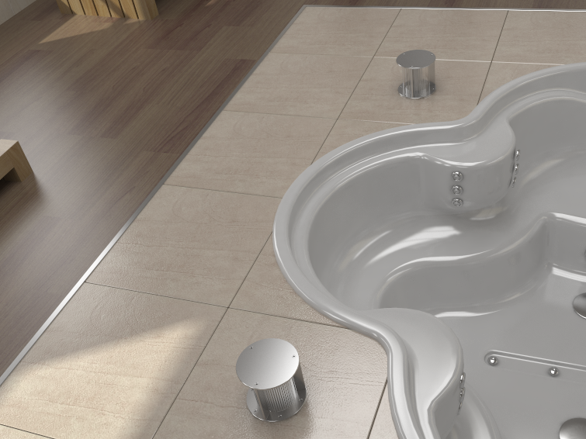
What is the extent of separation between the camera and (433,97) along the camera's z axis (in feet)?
8.70

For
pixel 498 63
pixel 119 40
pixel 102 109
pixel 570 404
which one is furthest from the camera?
pixel 119 40

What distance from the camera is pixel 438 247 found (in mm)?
2573

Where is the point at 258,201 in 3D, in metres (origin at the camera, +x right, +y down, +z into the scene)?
(-0.11, -0.06, 2.31)

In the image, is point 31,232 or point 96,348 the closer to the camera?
point 96,348

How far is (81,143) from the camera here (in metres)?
2.77

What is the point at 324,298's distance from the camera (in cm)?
188

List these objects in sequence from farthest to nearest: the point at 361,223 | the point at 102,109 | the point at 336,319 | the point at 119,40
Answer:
the point at 119,40
the point at 102,109
the point at 361,223
the point at 336,319

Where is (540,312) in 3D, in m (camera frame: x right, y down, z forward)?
(0.94, 0.35, 2.57)

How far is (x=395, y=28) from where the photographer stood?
10.4ft

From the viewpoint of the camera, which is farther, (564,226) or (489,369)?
(564,226)

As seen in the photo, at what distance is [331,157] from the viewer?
2.40m

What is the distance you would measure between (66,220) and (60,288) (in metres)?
0.34

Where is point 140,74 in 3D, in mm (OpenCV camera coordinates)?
(-693, -660, 3181)

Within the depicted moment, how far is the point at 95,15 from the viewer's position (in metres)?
3.81

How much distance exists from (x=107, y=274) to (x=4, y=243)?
1.48ft

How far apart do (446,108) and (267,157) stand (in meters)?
0.70

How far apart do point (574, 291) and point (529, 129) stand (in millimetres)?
656

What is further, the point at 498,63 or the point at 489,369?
the point at 498,63

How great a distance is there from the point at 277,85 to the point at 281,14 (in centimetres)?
73

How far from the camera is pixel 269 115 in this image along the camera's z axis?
272 centimetres

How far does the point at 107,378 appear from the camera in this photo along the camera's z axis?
71.3 inches

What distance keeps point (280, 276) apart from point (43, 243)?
2.77 feet
